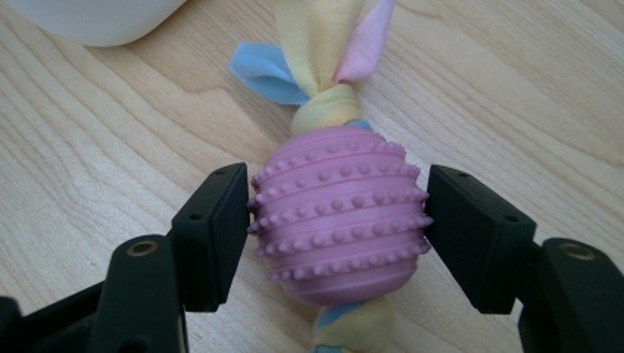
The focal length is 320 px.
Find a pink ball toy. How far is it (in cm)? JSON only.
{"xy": [339, 224], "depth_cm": 7.2}
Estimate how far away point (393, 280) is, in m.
0.073
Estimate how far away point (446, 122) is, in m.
0.143
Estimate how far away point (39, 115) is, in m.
0.138
